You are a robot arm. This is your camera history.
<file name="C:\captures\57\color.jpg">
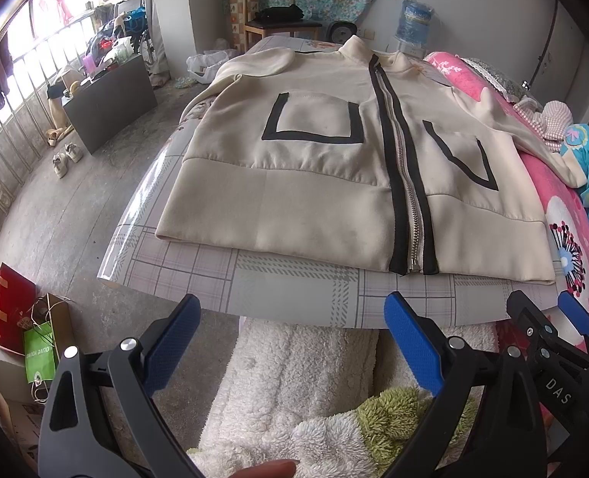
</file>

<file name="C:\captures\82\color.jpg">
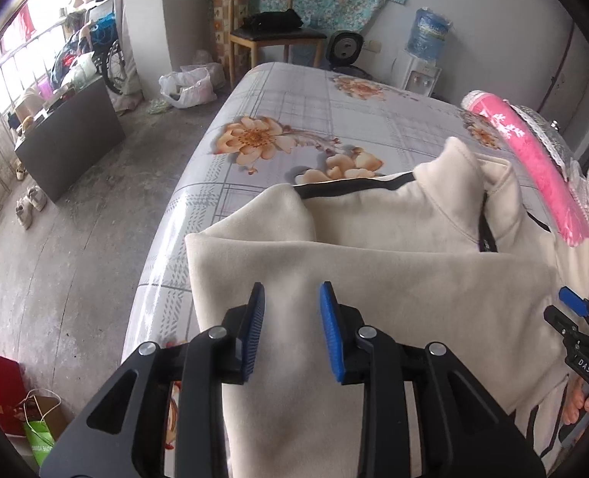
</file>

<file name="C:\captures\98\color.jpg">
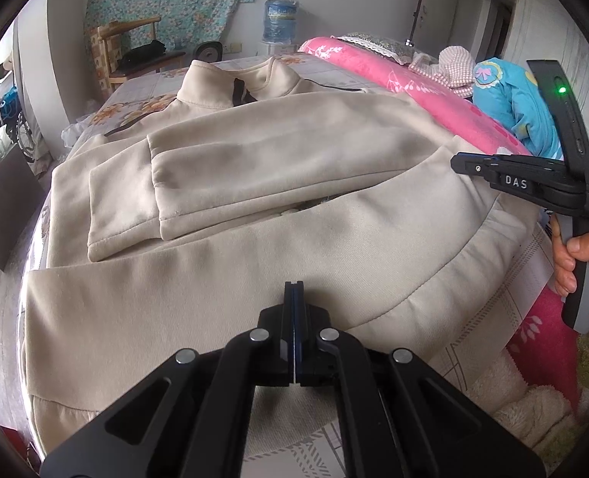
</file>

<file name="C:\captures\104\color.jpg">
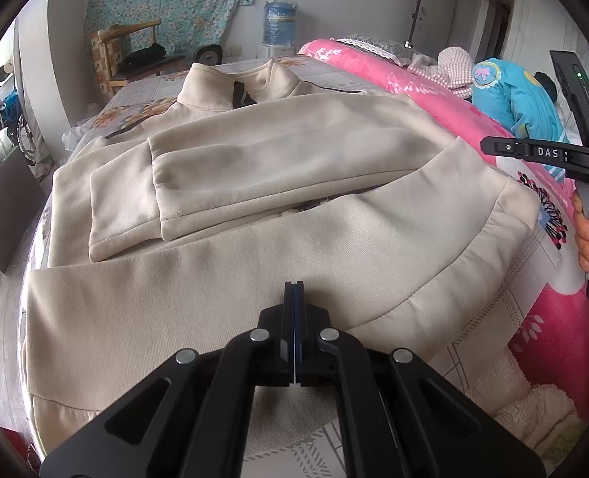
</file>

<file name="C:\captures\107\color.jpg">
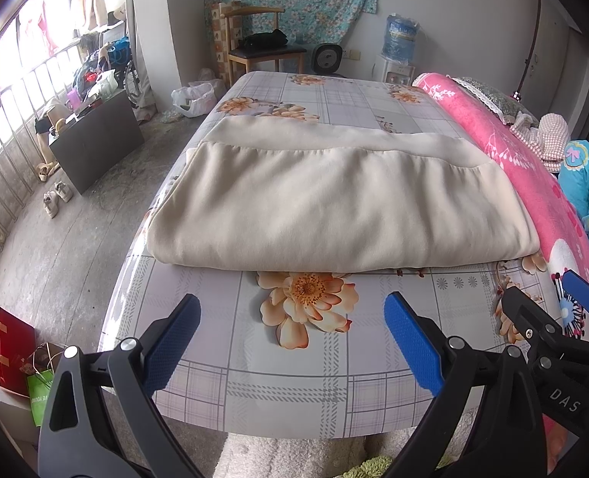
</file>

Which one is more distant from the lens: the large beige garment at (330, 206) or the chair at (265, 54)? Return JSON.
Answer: {"value": "chair"}
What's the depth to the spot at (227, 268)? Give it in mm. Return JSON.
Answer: {"value_mm": 212}
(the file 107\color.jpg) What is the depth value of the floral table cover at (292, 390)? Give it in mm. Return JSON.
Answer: {"value_mm": 165}
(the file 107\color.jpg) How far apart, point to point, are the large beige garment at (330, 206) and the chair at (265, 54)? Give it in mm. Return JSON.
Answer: {"value_mm": 1298}
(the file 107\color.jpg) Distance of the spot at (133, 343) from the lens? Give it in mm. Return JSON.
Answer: {"value_mm": 65}
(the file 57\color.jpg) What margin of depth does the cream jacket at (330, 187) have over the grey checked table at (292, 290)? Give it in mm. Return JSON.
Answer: {"value_mm": 39}
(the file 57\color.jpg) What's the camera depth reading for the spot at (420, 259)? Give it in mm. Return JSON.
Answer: {"value_mm": 188}
